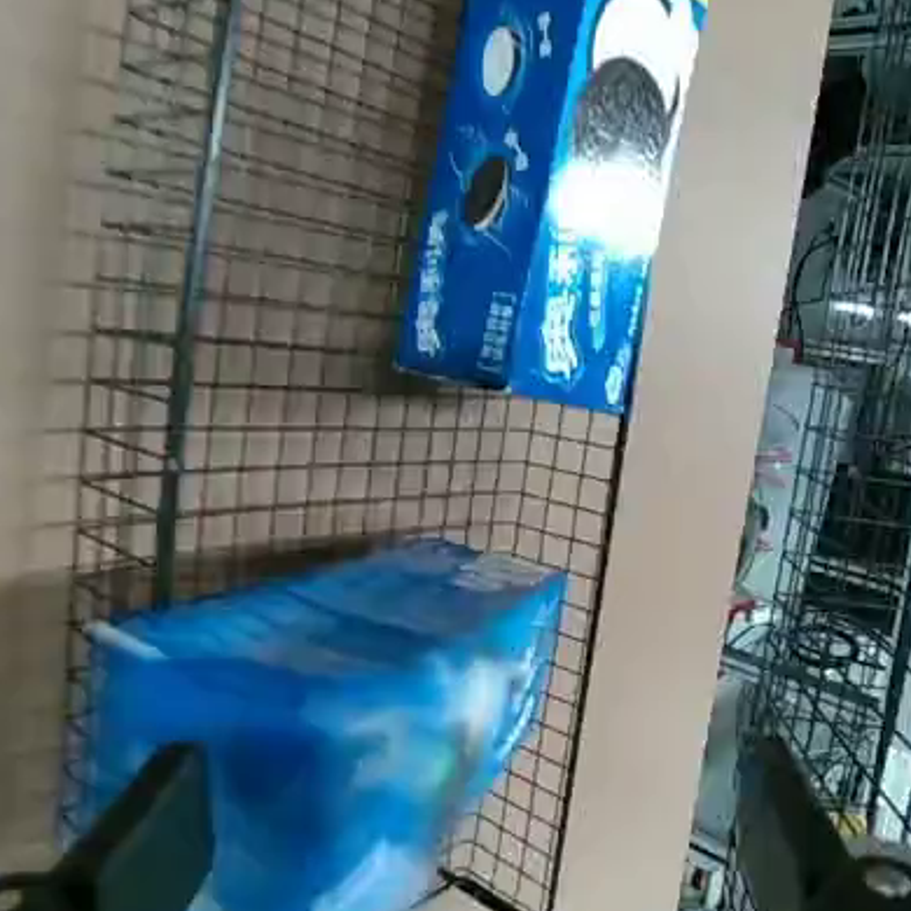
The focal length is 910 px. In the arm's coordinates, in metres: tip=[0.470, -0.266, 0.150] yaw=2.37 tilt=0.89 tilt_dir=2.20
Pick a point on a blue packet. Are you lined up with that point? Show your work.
Blue packet: pixel (318, 704)
Going straight down, the gripper lands at: (334, 669)
Gap right in the image ≈ -0.009 m
Gap up in the image ≈ -0.001 m
Image right, in the arm's axes = (cos(yaw), sin(yaw)) = (cos(2.37), sin(2.37)) = (-0.717, 0.697)
Image up, in the arm's axes = (-sin(yaw), cos(yaw)) = (-0.697, -0.717)
Move = gap right × image right + gap up × image up = -0.009 × (-0.717, 0.697) + (-0.001) × (-0.697, -0.717) = (0.007, -0.006) m
New position = tip + move = (0.470, -0.266) + (0.007, -0.006) = (0.477, -0.272) m
Length of the move = √(0.007² + (-0.006)²) = 0.009 m
Lined up (within 0.02 m)? 0.009 < 0.02, so yes
